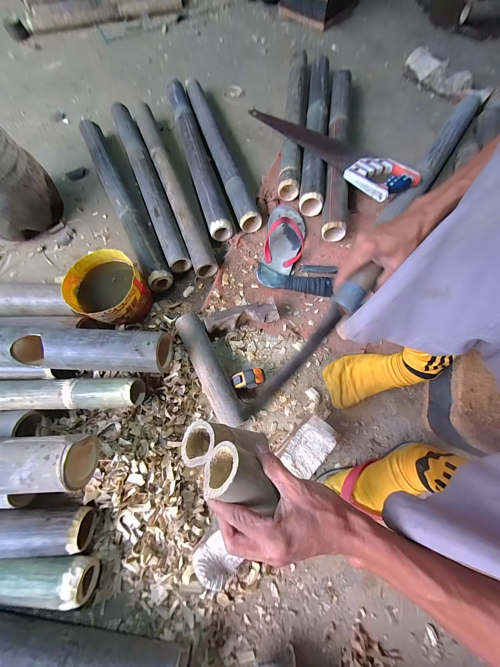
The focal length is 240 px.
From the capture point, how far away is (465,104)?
640 millimetres

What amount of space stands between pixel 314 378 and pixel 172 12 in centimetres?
157.6

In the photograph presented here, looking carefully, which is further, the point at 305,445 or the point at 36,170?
the point at 36,170

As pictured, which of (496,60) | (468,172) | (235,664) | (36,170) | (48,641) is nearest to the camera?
(468,172)

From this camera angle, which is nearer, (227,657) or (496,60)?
(227,657)

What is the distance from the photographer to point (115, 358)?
16.16 inches

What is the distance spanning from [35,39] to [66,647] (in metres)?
1.963

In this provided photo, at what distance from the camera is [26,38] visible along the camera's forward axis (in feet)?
3.400

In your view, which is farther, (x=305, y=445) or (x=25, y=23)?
(x=25, y=23)

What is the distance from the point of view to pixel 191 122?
69.4 centimetres

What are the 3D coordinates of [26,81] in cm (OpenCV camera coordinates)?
(-82.5, -93.0, 88.0)

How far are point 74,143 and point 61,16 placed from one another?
786 millimetres

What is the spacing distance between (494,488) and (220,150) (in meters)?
0.830

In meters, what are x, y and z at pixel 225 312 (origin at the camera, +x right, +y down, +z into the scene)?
(-0.054, -0.046, 0.527)

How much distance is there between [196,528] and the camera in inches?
16.56

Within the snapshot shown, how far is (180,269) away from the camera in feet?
1.920

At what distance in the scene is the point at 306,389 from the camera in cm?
50.4

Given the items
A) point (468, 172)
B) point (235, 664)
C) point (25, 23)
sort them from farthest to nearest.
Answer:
point (25, 23) → point (235, 664) → point (468, 172)

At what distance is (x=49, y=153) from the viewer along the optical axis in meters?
0.783

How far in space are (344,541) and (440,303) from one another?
0.245m

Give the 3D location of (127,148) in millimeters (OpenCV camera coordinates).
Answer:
(-368, -555, 717)

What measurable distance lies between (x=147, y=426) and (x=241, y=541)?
313 millimetres

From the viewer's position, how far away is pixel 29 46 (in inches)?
40.90
